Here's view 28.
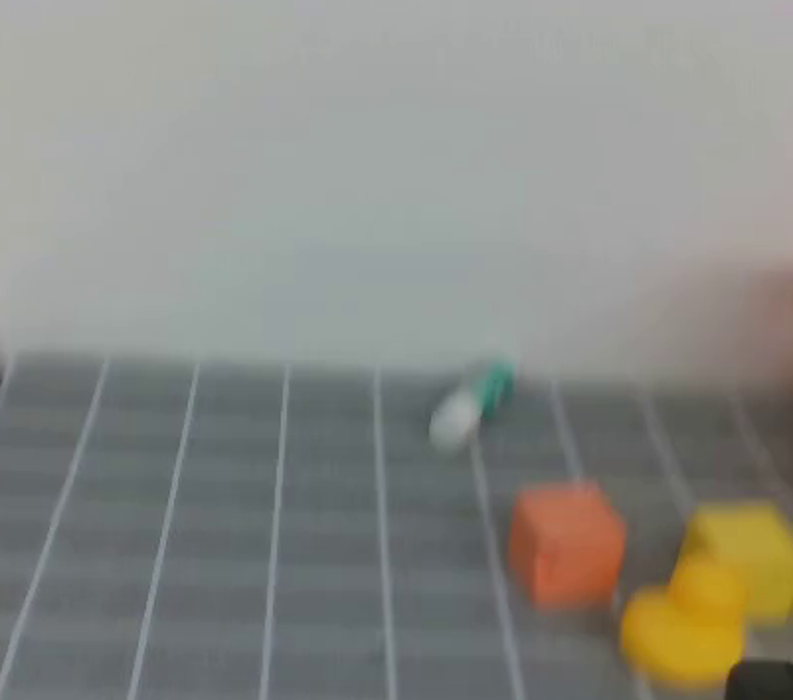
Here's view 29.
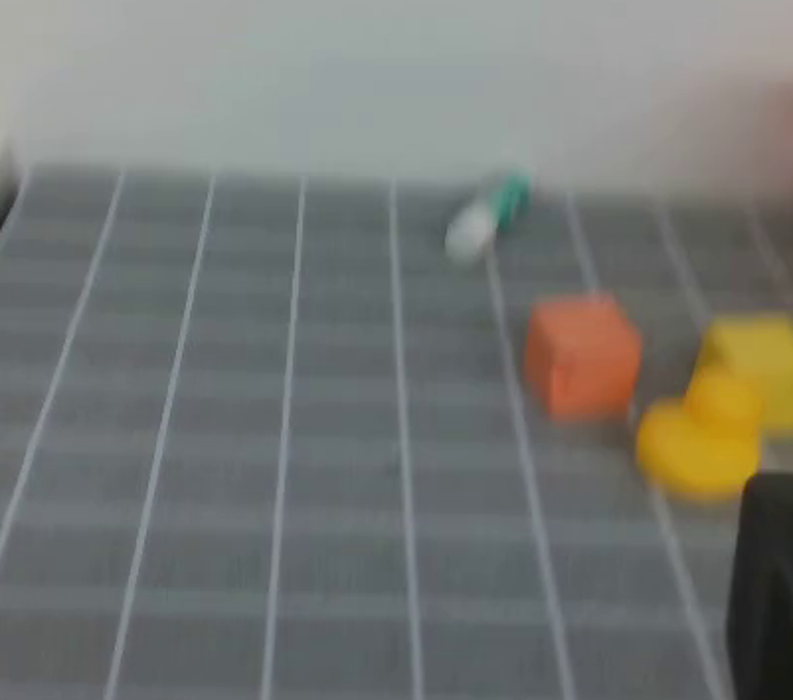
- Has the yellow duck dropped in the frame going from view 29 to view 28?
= yes
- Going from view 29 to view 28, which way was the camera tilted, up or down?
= up
